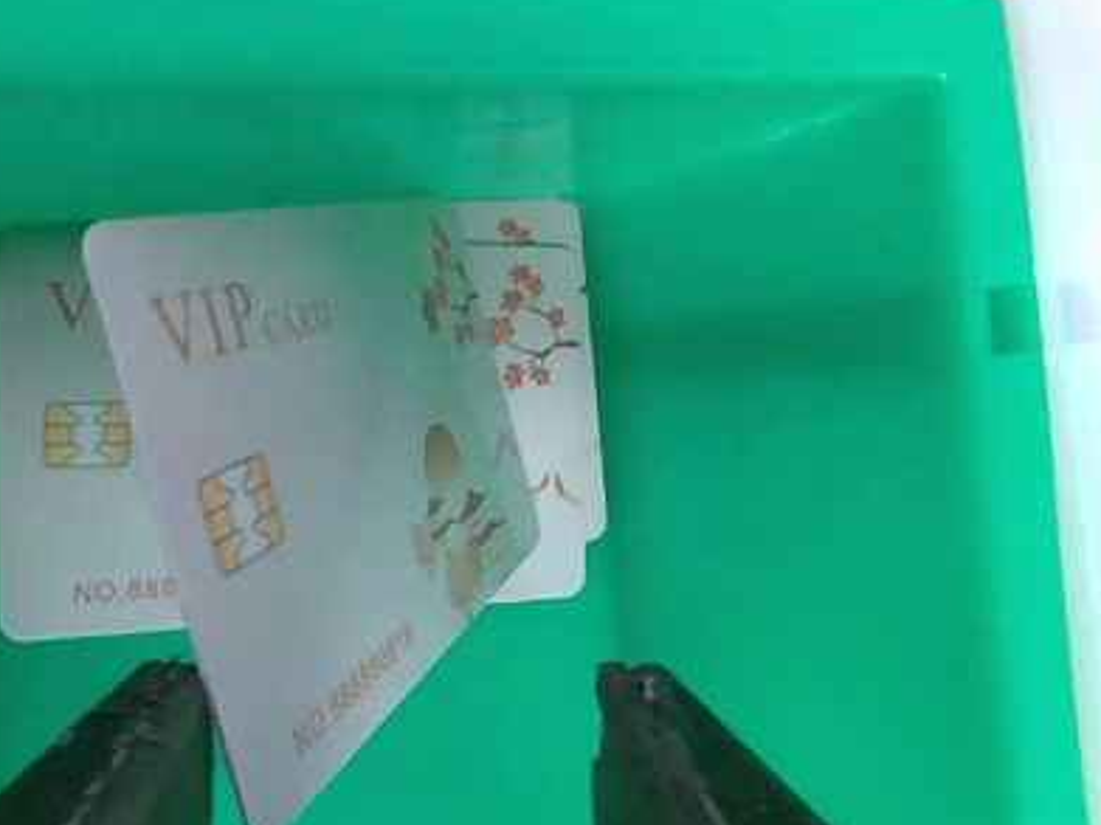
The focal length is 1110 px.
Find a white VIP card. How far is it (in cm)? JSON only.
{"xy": [83, 570], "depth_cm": 14.8}
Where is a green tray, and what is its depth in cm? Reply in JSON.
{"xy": [784, 159], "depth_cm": 13.3}
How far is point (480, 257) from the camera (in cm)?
16.8
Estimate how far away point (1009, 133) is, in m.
0.112
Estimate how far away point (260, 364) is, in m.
0.102
